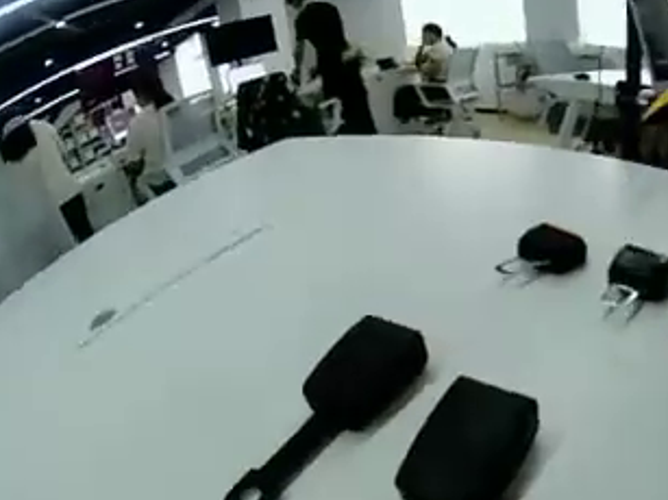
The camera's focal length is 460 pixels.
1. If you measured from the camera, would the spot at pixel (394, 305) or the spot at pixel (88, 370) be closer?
the spot at pixel (394, 305)
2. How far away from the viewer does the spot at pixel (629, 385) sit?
239mm
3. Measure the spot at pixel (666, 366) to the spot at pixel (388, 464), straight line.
201mm
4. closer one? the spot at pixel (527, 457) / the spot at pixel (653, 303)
the spot at pixel (527, 457)
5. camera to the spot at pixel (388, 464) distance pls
240mm
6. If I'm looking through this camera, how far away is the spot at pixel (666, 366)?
244mm
